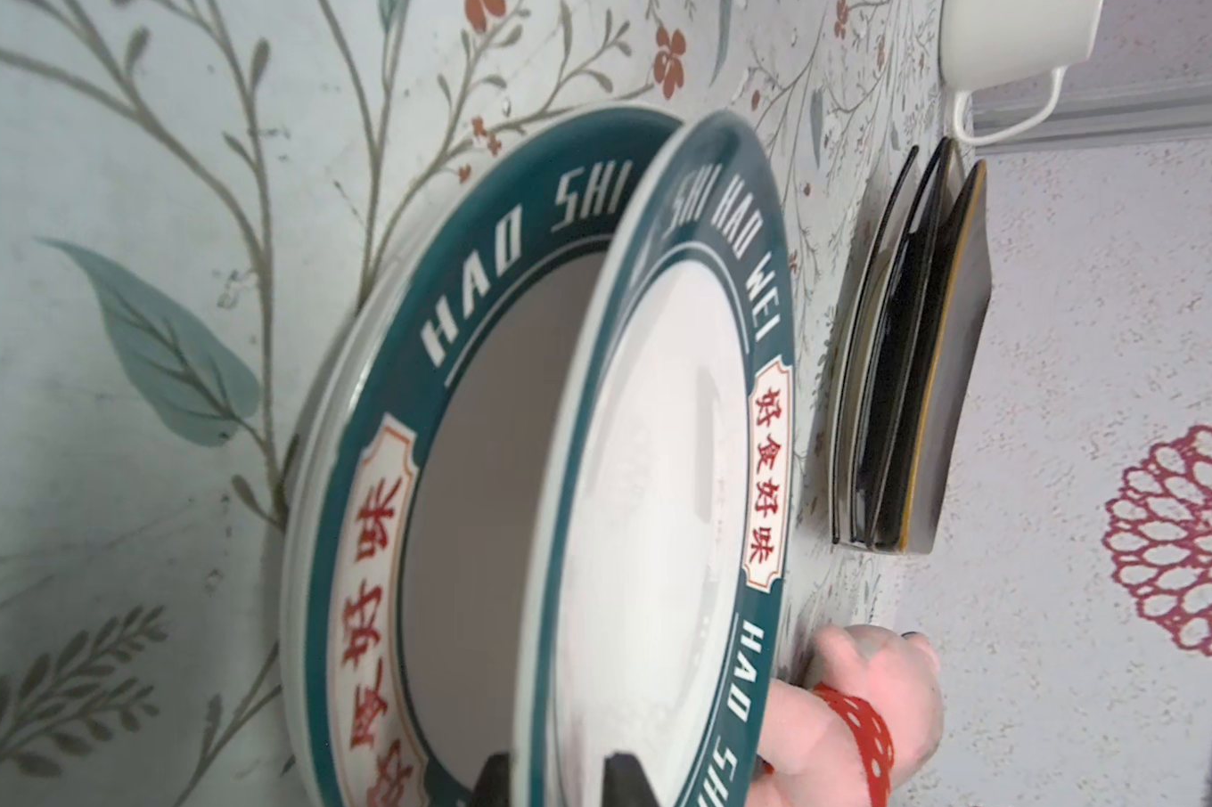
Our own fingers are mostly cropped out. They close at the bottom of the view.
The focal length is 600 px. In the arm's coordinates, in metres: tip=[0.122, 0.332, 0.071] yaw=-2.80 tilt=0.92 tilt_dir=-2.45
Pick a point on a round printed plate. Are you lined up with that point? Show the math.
Round printed plate: at (432, 427)
Spot straight below the gripper: (425, 707)
Error right in the image ≈ 0.002 m
Error up in the image ≈ 0.051 m
Image right, in the arm's axes = (cos(yaw), sin(yaw)) = (cos(-2.80), sin(-2.80)) = (-0.942, -0.335)
Image up, in the arm's axes = (-sin(yaw), cos(yaw)) = (0.335, -0.942)
Move = error right × image right + error up × image up = 0.002 × (-0.942, -0.335) + 0.051 × (0.335, -0.942) = (0.015, -0.049) m
New position = tip + move = (0.122, 0.332) + (0.015, -0.049) = (0.137, 0.283) m
Distance to move = √(0.015² + (-0.049)²) = 0.051 m
Lined up (within 0.02 m)? 0.051 ≥ 0.02, so no
